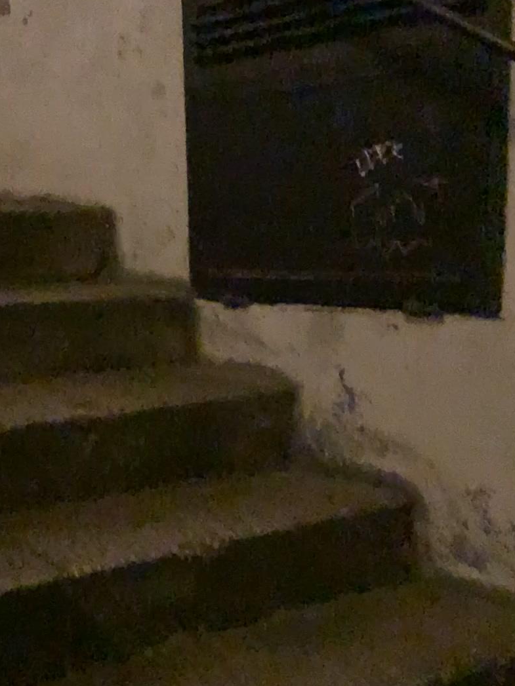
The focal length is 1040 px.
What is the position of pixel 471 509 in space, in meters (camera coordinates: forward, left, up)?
(1.81, -0.37, -0.29)

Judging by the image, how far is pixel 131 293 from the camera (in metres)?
2.23

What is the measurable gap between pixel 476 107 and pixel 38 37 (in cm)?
132

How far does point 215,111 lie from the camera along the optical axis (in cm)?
217

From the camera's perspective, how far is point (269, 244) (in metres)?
2.09

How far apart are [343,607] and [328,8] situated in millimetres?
1063

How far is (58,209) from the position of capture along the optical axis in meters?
2.38

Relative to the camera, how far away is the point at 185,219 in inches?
89.3

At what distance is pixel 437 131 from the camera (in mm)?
1790

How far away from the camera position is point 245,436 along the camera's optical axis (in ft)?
6.79

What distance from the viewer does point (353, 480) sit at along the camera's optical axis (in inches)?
78.2

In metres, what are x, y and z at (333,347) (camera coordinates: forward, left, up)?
(2.01, -0.14, -0.01)

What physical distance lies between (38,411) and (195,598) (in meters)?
0.44

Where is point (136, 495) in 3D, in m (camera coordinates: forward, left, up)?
(1.85, 0.22, -0.27)

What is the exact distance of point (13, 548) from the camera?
5.12 ft
